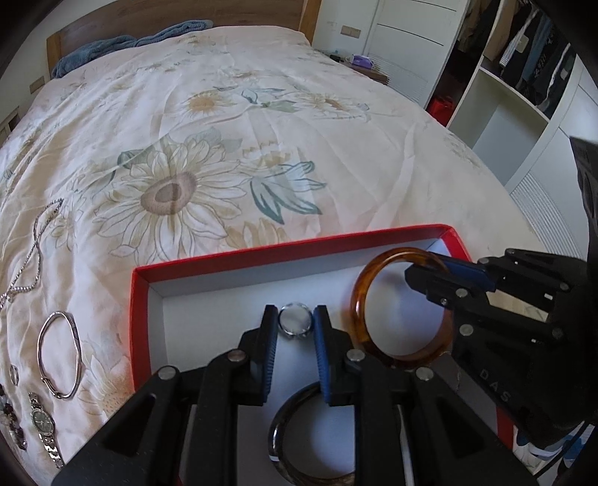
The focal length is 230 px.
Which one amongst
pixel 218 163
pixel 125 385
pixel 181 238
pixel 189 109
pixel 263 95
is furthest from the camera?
pixel 263 95

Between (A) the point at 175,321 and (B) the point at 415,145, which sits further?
(B) the point at 415,145

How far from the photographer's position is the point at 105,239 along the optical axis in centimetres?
12.4

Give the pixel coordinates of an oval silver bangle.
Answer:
(60, 353)

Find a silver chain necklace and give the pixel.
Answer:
[36,243]

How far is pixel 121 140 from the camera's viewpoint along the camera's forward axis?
20.0 centimetres

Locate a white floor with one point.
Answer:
(212,314)

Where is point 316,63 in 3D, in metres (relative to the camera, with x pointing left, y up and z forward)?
(-0.067, 0.619, 0.566)

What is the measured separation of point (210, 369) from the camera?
0.067 m

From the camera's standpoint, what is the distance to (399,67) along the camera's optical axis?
1.066 meters

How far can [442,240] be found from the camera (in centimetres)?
15.0

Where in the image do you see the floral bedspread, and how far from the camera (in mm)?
(262, 131), 226 mm

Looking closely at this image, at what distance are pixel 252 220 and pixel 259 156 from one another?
7.8 cm

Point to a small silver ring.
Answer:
(296, 324)

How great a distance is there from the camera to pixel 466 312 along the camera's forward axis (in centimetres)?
8.5

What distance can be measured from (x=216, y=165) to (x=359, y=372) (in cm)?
18.7

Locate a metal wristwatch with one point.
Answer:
(43, 421)

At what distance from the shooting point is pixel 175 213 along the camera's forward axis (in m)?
0.151

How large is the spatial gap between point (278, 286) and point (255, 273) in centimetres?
2.0

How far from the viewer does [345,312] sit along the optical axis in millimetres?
136

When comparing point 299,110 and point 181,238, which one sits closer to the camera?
point 181,238

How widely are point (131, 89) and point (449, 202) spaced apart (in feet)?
1.998

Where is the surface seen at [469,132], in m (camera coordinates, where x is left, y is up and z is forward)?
(-1.180, 0.810, 1.065)
